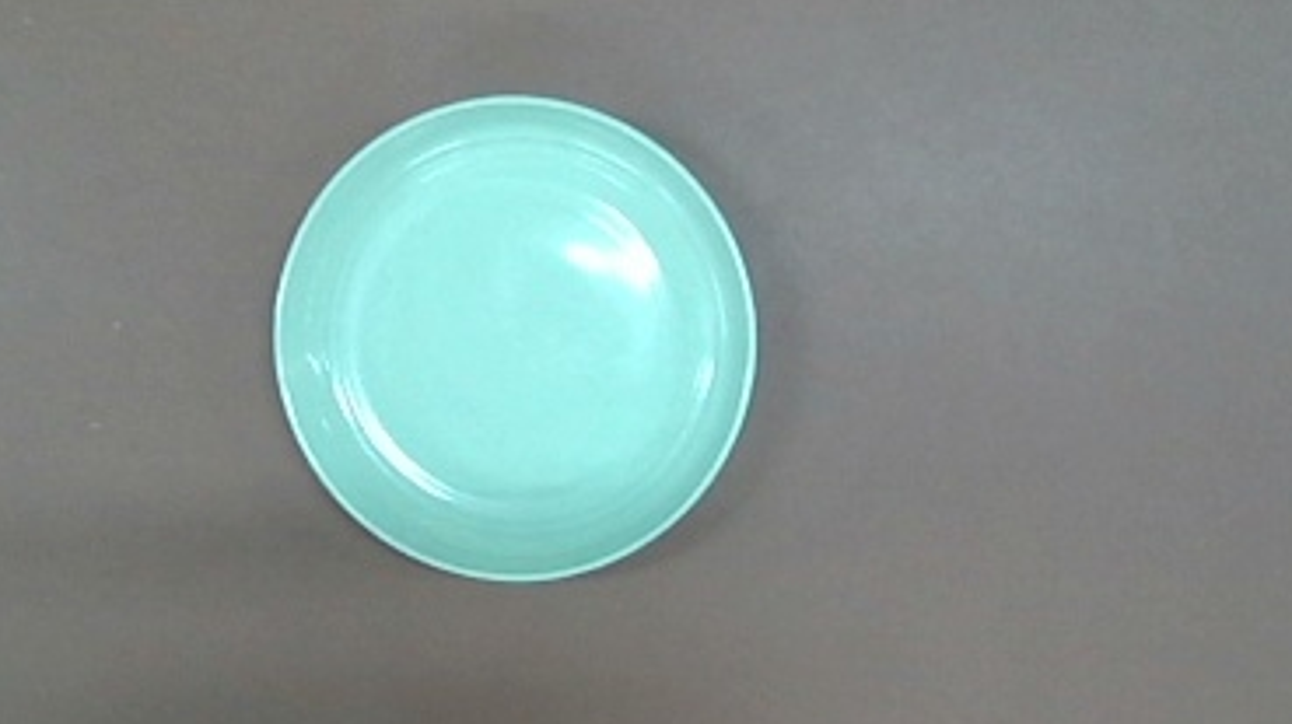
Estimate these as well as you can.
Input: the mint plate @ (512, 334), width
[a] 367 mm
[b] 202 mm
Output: [b]
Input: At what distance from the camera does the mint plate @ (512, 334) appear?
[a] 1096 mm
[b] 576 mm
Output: [b]
